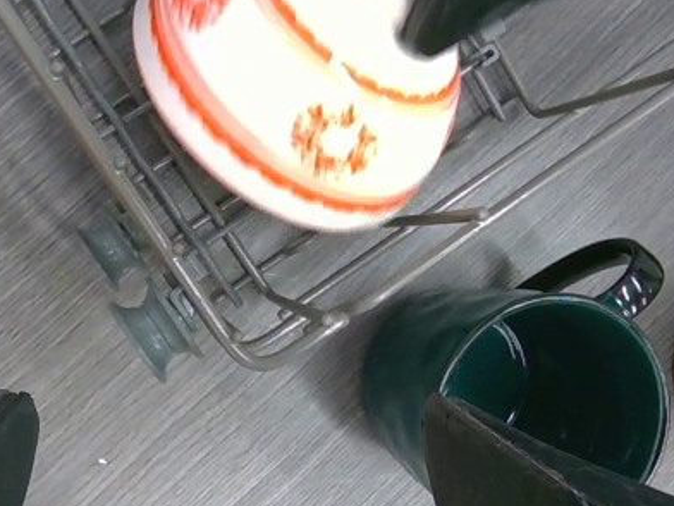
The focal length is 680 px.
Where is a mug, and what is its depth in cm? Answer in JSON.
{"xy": [563, 365], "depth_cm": 27.5}
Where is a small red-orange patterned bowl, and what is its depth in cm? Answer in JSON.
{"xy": [272, 62], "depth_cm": 17.7}
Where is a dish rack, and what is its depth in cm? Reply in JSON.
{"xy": [155, 228], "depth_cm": 19.5}
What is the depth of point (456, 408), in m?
0.13
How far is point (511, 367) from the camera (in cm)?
30.5
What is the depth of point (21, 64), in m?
0.27
